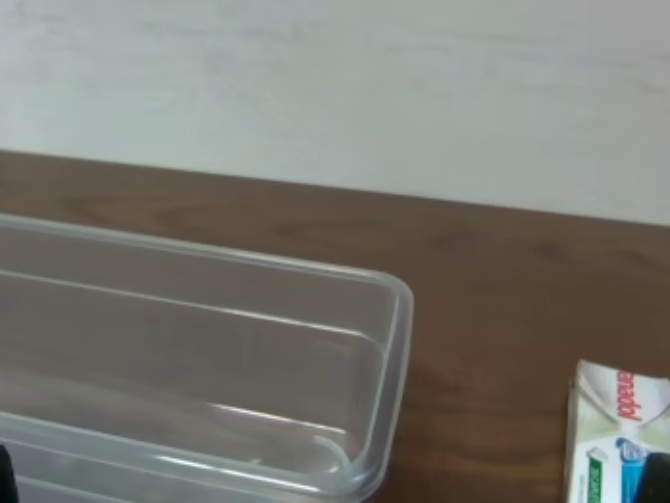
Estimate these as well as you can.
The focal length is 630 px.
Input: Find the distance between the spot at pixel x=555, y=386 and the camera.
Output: Somewhere near 0.383 metres.
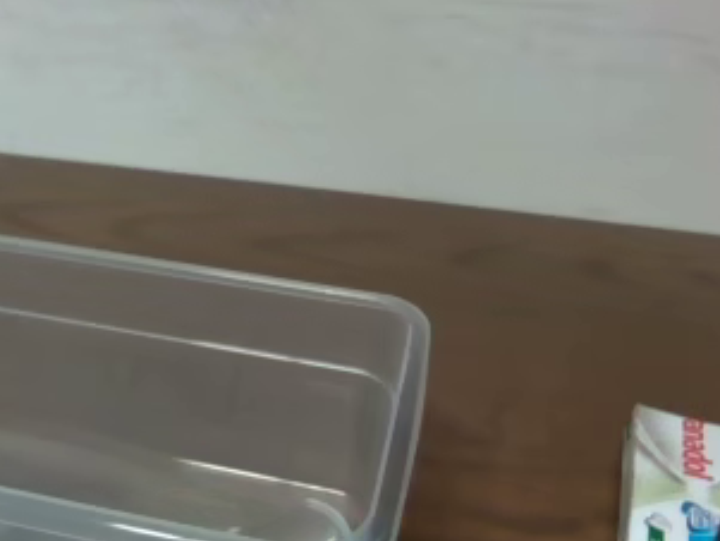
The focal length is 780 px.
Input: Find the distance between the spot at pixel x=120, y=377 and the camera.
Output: Somewhere near 0.332 metres.
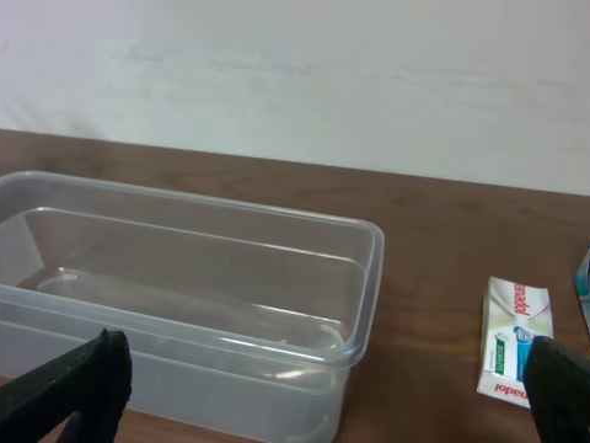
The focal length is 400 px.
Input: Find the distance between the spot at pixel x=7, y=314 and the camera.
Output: Somewhere near 0.252 metres.
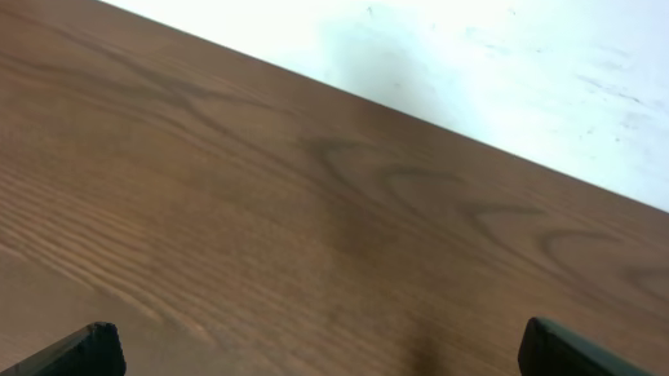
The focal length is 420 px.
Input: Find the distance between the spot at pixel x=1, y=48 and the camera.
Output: Somewhere near 0.530 metres.
